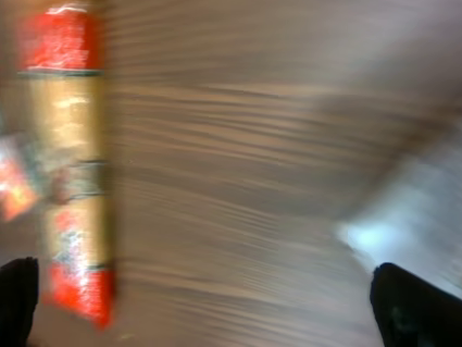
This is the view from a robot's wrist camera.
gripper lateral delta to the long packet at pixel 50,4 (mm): 118 to the left
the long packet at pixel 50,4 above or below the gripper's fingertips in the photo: above
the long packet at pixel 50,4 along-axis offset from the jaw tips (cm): 21
